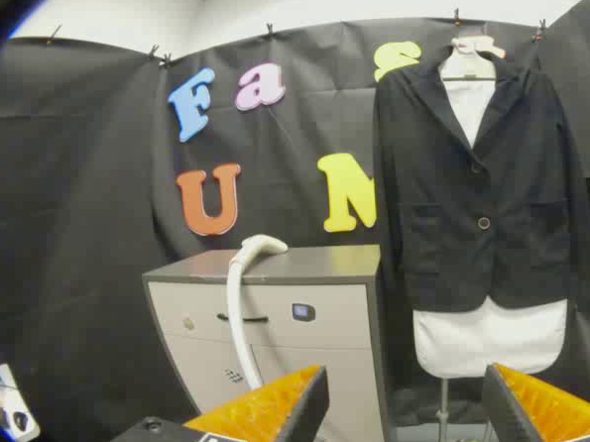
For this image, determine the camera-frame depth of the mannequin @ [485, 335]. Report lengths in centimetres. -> Roughly 49.5 cm.
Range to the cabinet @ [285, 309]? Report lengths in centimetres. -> Roughly 56.3 cm.
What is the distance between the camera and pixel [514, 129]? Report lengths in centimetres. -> Roughly 50.6 cm.
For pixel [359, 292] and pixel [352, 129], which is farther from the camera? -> Pixel [352, 129].
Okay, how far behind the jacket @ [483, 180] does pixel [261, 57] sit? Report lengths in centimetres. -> Roughly 63.2 cm.
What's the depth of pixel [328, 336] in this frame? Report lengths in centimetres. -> Roughly 54.2 cm.
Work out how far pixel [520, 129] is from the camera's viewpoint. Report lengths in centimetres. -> Roughly 50.1 cm.
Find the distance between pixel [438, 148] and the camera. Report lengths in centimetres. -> Roughly 55.7 cm.
